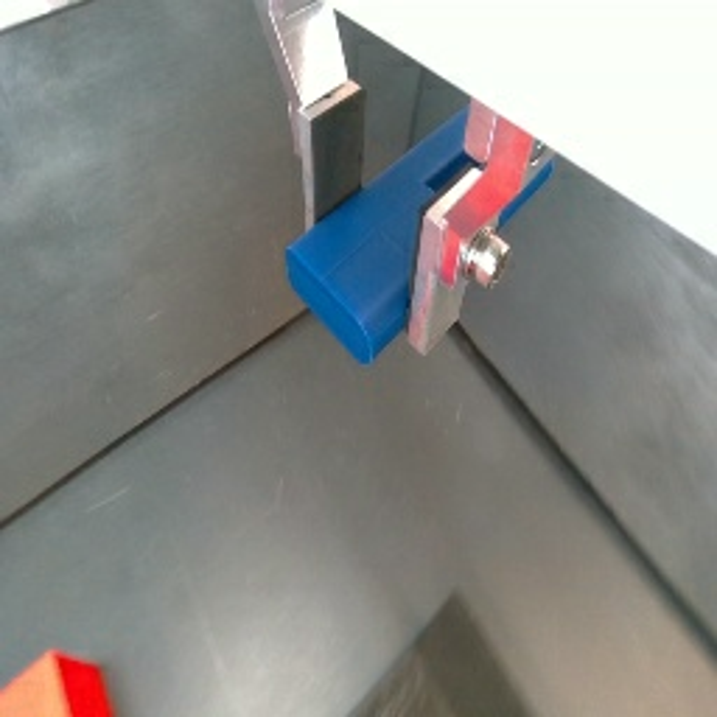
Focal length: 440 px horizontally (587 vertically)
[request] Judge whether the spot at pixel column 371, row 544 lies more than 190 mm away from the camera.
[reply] yes
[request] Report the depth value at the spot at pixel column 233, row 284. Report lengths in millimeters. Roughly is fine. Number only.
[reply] 346
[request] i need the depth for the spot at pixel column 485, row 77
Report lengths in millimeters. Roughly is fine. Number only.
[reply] 77
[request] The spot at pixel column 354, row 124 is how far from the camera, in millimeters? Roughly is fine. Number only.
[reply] 140
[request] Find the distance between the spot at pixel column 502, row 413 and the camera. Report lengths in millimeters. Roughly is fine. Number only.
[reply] 337
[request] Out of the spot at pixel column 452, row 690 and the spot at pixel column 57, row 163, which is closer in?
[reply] spot at pixel column 452, row 690
